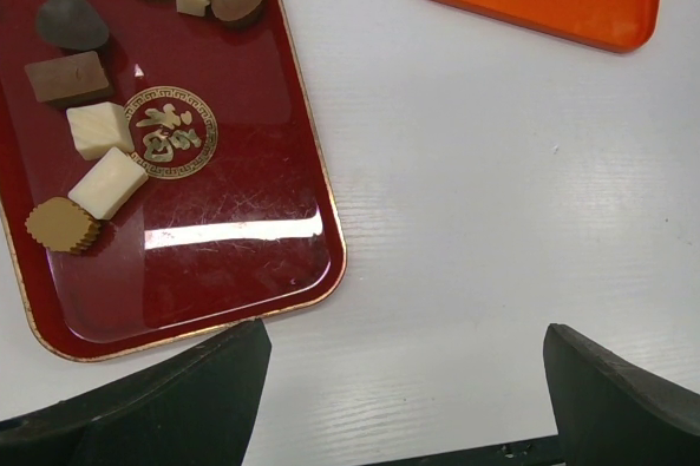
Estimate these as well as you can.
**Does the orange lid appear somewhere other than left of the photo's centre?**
yes

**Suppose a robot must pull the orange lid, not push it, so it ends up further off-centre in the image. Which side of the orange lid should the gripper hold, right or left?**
right

